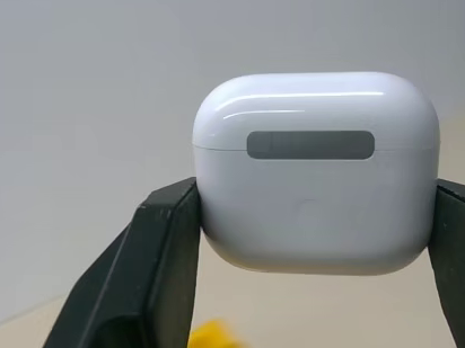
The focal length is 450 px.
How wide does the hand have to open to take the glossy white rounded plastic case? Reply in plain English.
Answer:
The glossy white rounded plastic case is roughly 0.047 m across.
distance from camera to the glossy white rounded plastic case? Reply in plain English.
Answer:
Looking through the camera, the glossy white rounded plastic case is about 0.087 m away.
